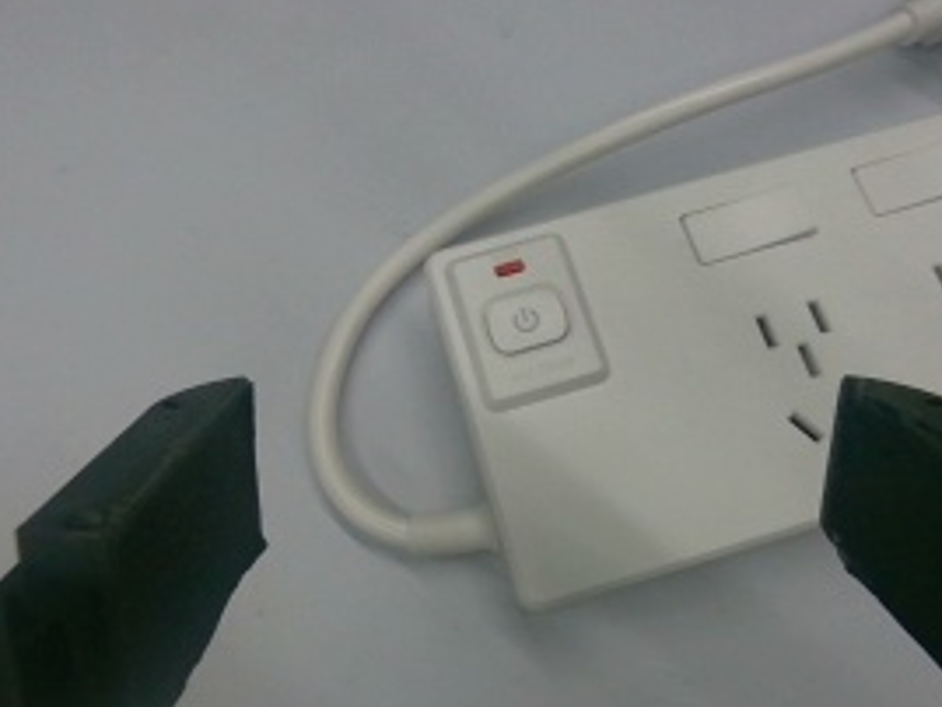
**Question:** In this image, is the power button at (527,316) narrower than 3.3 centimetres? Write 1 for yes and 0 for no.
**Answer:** 1

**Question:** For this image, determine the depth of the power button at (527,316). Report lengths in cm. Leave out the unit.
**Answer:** 18

